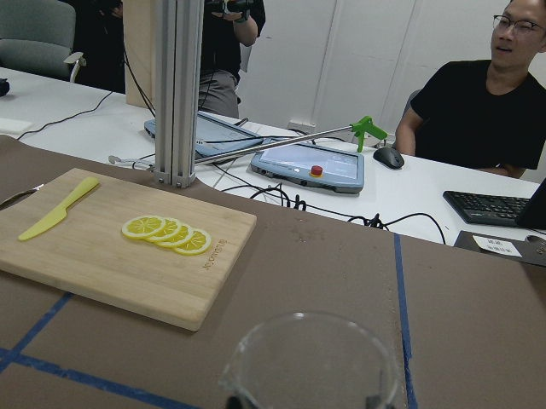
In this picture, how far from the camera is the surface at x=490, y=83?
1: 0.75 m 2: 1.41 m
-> 2
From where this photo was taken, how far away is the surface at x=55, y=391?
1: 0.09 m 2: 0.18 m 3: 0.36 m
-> 3
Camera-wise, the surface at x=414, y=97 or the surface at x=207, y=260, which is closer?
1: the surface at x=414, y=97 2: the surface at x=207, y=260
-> 2
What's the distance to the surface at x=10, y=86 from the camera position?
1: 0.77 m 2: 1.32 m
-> 2
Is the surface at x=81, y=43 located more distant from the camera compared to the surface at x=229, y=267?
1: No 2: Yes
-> 2
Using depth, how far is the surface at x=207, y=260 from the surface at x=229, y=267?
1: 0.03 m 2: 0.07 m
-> 1
